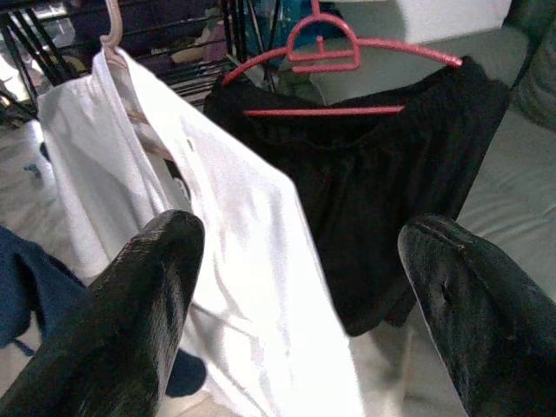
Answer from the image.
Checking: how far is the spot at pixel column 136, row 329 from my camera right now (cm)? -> Roughly 6.2cm.
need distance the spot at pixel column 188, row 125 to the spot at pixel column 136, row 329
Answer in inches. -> Roughly 10.9in.
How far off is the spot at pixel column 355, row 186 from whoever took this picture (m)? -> Roughly 0.433m.
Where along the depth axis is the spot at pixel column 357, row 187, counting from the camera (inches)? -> Roughly 17.1in.
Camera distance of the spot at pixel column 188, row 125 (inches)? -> Roughly 12.4in.
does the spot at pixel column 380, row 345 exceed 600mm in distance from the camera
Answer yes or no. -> Yes.
